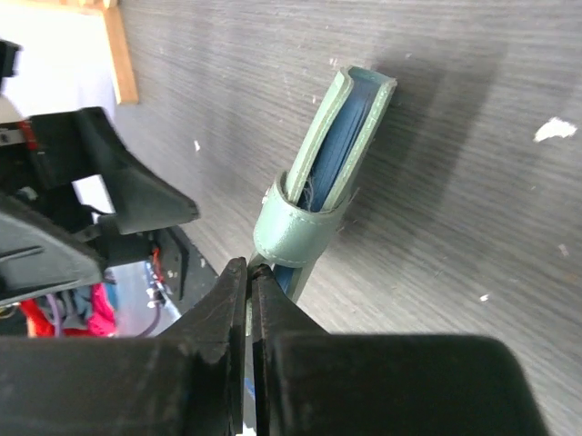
Operator: From the camera, how far is the surface at (573,245)?
[A] 1.3 inches
[B] 5.0 inches
[C] 0.6 inches
[D] 2.5 inches
Robot: B
Operator: Is it the surface at (466,33) or the surface at (423,195) that's closer to the camera?
[A] the surface at (423,195)
[B] the surface at (466,33)
Robot: B
Operator: From this vantage point, how far off is the surface at (459,302)?
[A] 3.0 inches
[B] 1.5 inches
[C] 13.1 inches
[D] 6.3 inches
Robot: D
Operator: Let me know the depth of the surface at (544,110).
[A] 10.6 inches
[B] 5.0 inches
Robot: B
Operator: Check: the surface at (369,89) nearer than 10 inches to camera?
[A] Yes
[B] No
Robot: A
Operator: Please report the distance between the lens and the surface at (440,227).
[A] 6.4 inches
[B] 3.9 inches
Robot: A
